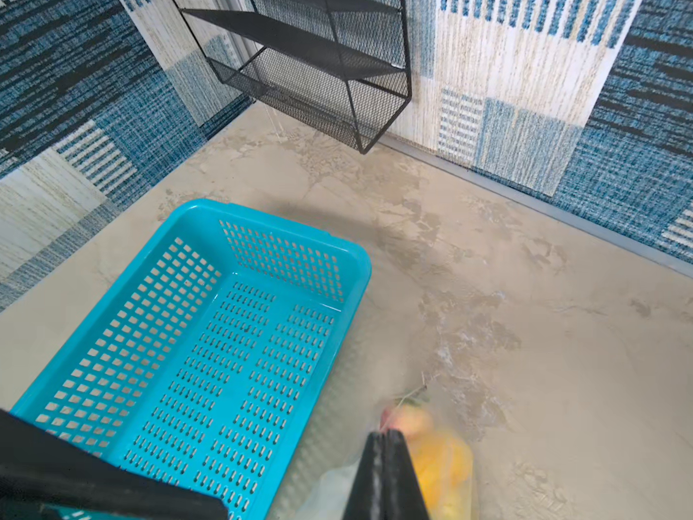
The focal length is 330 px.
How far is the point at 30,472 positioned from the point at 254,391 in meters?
0.32

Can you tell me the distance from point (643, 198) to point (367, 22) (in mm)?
426

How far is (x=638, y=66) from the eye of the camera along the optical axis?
30.4 centimetres

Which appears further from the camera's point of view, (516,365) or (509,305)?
(509,305)

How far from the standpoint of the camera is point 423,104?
0.51m

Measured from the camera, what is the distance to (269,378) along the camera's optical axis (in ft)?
1.32

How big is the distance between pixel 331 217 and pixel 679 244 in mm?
474

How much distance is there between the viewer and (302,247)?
385mm

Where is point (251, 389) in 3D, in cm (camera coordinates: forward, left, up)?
(40.2, 10.9, -14.3)

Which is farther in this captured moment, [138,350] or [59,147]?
[59,147]

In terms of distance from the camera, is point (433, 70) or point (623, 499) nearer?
point (623, 499)

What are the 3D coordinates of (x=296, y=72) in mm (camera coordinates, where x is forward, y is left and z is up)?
(597, 83, 305)

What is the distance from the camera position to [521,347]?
0.36 m

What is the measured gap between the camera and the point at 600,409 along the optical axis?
1.028 feet

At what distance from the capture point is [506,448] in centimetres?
31.6

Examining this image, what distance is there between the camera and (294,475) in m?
0.35

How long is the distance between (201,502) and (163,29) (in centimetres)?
70.9
